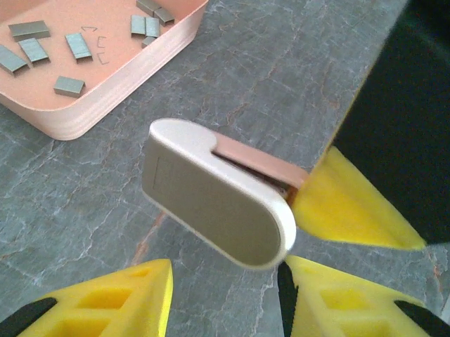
Tell me the distance from the camera to the staples @ (77, 46). Round it. Use a full sentence.
The staples @ (77, 46) appear at a camera distance of 22 cm.

What does the arm have to do, in the gripper's frame, to bring its fingertips to the tray @ (105, 112)? Round it. Use a full sentence.
Along the gripper's own axes, the tray @ (105, 112) is offset from the fingertips by 9 cm to the left, 2 cm up and 13 cm forward.

Please say whether the staples @ (77, 46) lies to the right of the robot's hand.
nope

Robot, how far up or down in your own frame do you need to shift to line up with the staples @ (77, 46)? Round it. Use a full sentence.
In the gripper's frame, the staples @ (77, 46) sits relative to its pointing line, up or down, at 7 cm up.

